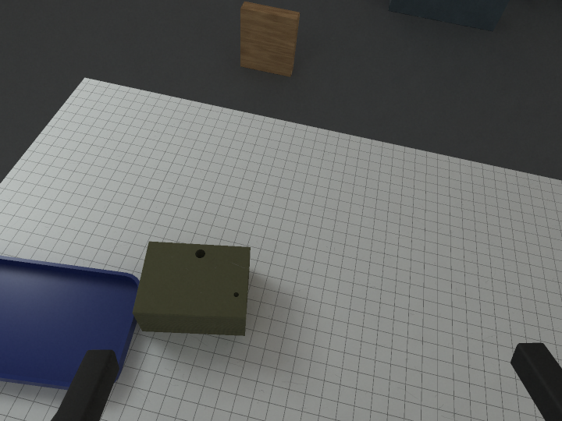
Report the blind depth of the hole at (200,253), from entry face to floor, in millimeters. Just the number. 13
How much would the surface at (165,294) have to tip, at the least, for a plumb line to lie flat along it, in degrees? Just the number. 90
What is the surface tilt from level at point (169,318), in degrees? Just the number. 89
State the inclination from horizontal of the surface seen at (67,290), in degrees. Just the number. 0
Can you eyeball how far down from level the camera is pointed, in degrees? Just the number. 55
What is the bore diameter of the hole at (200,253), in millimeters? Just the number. 9
